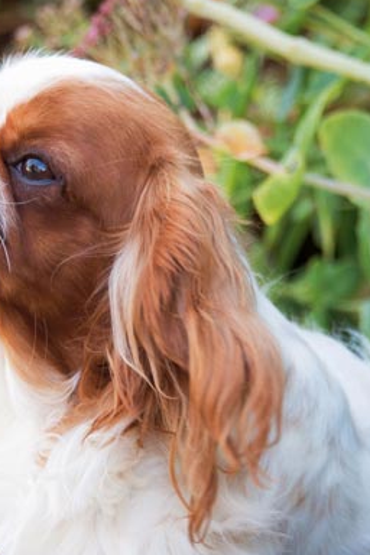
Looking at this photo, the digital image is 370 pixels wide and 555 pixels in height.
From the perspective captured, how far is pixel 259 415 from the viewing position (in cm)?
234

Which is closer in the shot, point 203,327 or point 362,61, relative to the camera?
point 203,327

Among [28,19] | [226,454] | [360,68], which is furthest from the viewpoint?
[28,19]

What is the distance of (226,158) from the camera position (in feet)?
10.6

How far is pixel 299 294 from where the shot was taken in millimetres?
3531

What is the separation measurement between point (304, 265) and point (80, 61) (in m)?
1.90

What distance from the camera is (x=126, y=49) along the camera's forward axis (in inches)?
129

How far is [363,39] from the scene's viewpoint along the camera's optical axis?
10.7 feet

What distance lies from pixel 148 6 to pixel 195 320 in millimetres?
1062

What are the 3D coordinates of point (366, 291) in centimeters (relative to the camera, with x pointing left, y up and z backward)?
(-45, -3, -364)

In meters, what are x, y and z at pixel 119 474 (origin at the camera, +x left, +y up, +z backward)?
(0.12, -0.35, -2.56)

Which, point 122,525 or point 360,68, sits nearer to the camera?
point 122,525

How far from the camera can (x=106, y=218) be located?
2.53 metres

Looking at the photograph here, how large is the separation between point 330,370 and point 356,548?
0.34 meters

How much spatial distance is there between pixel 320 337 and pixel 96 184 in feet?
2.62

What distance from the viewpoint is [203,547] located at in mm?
2503

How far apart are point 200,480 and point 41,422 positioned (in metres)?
0.40

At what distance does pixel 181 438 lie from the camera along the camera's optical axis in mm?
2467

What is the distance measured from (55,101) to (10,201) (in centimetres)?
19

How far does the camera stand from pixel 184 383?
2.48 meters

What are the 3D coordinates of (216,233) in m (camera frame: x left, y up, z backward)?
(-0.05, 0.08, -2.53)

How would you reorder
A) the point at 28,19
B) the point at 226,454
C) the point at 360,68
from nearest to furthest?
the point at 226,454, the point at 360,68, the point at 28,19

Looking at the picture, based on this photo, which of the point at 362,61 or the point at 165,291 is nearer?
the point at 165,291
